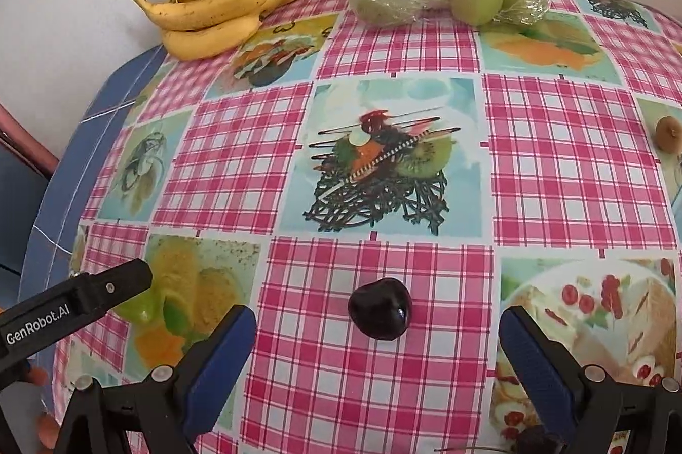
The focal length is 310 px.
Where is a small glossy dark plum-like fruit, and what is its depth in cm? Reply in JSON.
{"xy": [381, 304], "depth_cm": 12.6}
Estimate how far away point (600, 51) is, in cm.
18.1
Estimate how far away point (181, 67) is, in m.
0.31
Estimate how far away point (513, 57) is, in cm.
19.1
